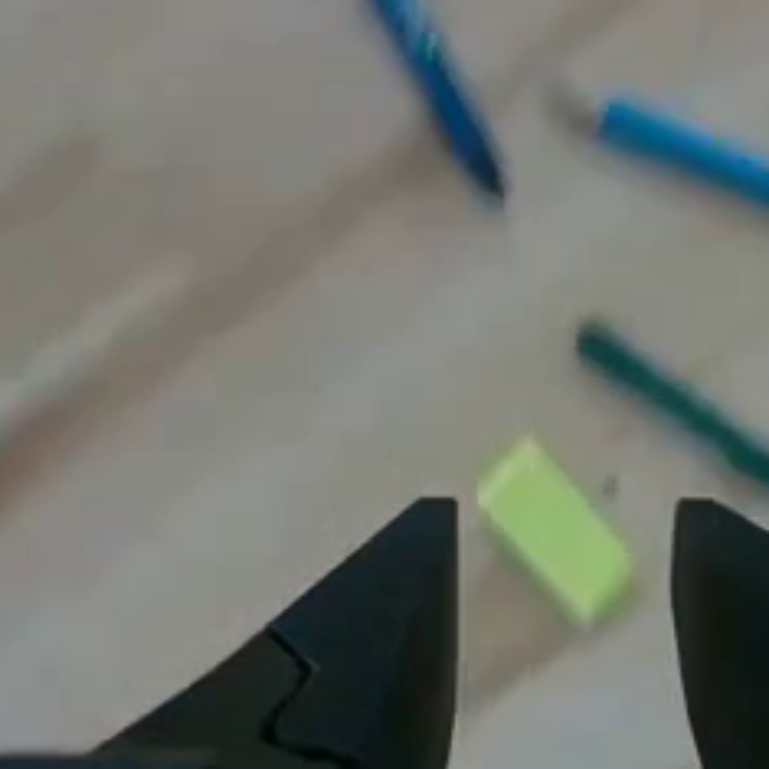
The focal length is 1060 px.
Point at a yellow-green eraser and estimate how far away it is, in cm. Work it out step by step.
Position in the image: (554, 525)
Endpoints: (522, 564), (591, 503)
Apparent size = √((591 - 522)² + (564 - 503)²) = 92 px
True size ≈ 2.3 cm
Depth = focal length × true size / apparent size = 1060 × 2.3 / 92 = 26.5 cm
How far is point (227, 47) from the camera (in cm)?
22.1
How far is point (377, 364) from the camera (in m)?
0.241
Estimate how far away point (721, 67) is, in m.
0.260
